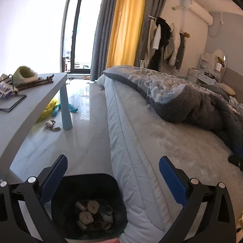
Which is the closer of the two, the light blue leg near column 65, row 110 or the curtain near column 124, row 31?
The light blue leg
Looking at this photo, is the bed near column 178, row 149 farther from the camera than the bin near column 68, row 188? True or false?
False
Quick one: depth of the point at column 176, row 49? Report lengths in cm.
153.0 cm
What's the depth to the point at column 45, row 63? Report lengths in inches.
48.8 in
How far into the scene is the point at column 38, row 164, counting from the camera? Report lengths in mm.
567 mm
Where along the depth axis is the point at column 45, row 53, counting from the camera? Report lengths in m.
1.158 m
